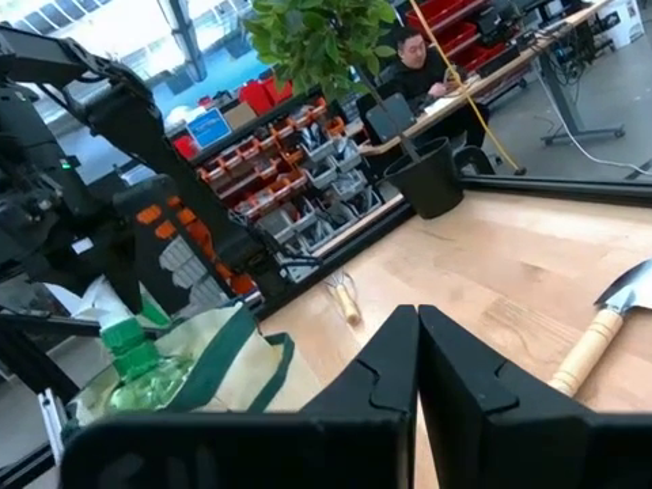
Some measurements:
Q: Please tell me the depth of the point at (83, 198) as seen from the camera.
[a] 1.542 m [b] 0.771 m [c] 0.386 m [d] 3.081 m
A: [c]
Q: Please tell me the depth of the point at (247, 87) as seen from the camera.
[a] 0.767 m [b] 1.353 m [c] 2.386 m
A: [c]
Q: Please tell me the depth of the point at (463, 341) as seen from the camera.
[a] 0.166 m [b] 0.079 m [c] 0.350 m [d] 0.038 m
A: [b]
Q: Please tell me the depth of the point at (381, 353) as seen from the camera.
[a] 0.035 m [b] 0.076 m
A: [b]
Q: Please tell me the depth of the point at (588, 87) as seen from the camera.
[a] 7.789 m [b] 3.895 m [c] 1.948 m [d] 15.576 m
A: [b]
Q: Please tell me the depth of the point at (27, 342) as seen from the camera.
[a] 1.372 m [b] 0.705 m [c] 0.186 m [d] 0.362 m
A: [b]
